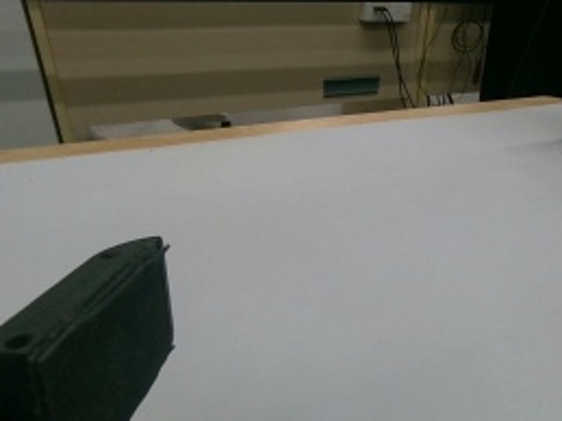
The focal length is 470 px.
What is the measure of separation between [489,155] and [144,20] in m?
1.18

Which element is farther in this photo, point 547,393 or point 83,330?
point 547,393

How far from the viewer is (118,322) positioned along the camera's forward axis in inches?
2.99

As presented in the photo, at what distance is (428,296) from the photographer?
239 mm

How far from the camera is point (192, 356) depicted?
20.9 cm

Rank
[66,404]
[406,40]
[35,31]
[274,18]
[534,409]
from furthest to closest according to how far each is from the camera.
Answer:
1. [406,40]
2. [274,18]
3. [35,31]
4. [534,409]
5. [66,404]

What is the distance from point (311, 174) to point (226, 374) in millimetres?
211

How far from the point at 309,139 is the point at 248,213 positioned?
152mm

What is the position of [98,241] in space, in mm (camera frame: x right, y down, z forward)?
(-108, 19, 296)

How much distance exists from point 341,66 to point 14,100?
955mm

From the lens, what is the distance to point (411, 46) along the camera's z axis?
1635mm

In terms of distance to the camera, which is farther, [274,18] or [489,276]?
[274,18]

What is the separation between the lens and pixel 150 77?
1423 millimetres

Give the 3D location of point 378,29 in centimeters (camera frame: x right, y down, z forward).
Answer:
(33.0, -60.7, 156.6)

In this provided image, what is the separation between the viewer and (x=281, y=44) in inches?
58.72

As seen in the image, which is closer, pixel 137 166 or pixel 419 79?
pixel 137 166

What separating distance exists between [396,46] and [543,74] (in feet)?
1.64

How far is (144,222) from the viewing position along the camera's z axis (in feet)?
1.04

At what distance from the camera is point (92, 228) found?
0.31m

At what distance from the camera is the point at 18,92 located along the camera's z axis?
1.32 metres

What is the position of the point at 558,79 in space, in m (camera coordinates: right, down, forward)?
(0.817, -0.389, 1.304)

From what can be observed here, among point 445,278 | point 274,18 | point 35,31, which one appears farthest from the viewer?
point 274,18

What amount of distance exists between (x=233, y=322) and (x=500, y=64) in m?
1.52
